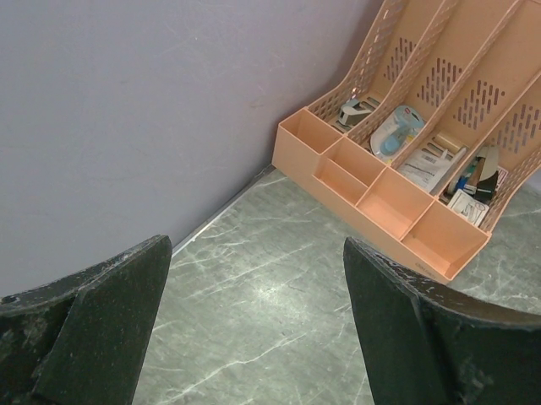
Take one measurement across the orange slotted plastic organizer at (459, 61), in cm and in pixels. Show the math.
Actual span ≈ 33.5 cm
Opposite edges: (362, 47), (527, 178)
Apparent span = sqrt((527 - 362)^2 + (178 - 47)^2) = 211 px
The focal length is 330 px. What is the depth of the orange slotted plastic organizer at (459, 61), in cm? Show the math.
Distance from the camera = focal length * actual span / apparent span = 330 * 33.5 / 211 = 52.4 cm
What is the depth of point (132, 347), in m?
0.10
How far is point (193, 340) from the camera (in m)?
0.39
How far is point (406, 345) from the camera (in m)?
0.09
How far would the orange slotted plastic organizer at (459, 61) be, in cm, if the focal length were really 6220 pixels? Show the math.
Distance from the camera = focal length * actual span / apparent span = 6220 * 33.5 / 211 = 987.5 cm
